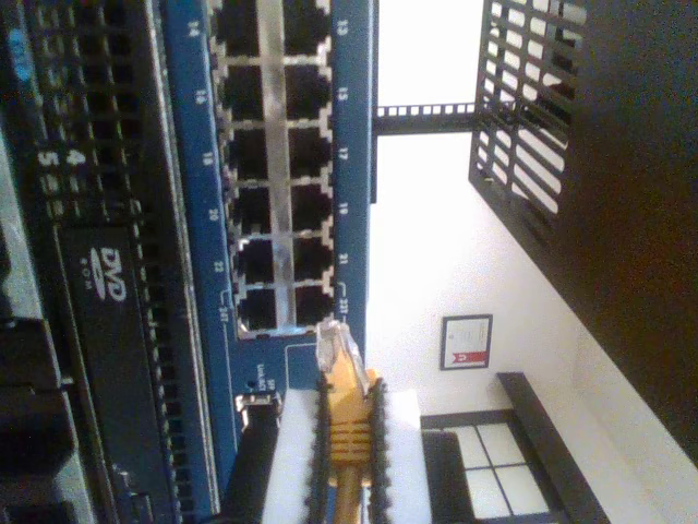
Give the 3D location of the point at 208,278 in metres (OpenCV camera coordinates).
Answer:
(-0.037, 0.005, 0.167)

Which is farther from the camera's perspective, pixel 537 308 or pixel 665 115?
pixel 537 308

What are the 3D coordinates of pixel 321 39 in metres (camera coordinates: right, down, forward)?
(-0.008, -0.048, 0.146)

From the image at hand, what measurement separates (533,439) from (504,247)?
1595 millimetres

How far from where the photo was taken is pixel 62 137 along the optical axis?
0.14 metres

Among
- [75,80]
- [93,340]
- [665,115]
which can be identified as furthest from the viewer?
[665,115]

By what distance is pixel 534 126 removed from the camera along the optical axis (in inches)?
19.15

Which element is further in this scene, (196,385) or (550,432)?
(550,432)

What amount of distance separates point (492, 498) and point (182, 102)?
5.21 m

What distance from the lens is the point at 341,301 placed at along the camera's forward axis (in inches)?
6.97

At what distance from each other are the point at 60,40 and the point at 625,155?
0.986 ft

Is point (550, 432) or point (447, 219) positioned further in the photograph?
point (550, 432)

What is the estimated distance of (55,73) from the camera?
0.427 feet

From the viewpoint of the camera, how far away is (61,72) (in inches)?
5.13

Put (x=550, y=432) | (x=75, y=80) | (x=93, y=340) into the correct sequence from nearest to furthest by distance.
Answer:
(x=75, y=80), (x=93, y=340), (x=550, y=432)

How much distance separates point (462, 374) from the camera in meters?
6.14

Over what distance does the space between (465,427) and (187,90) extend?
5.95 meters

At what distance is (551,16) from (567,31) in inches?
1.22

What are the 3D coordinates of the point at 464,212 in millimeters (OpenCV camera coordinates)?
(789, -350, 4904)

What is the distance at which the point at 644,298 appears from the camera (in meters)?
0.34

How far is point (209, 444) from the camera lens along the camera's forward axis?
187 millimetres

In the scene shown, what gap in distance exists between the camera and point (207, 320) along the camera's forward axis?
173 millimetres
